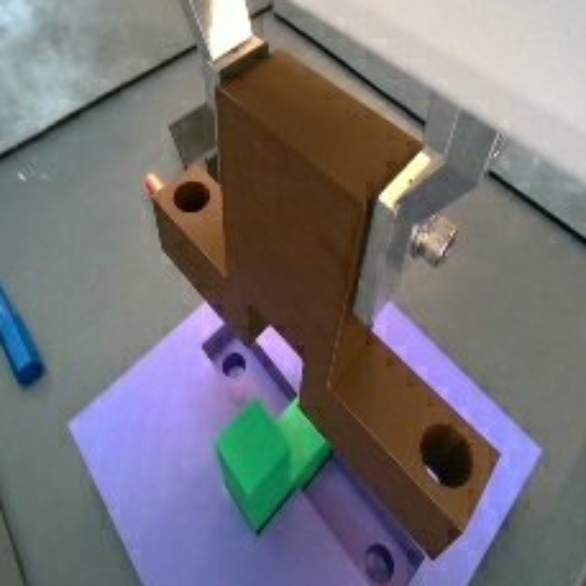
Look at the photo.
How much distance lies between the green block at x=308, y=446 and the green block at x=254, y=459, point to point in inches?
2.3 inches.
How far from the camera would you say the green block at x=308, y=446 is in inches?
10.2 inches.
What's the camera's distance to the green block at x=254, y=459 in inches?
8.3 inches.
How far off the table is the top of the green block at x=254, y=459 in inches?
4.3 inches.
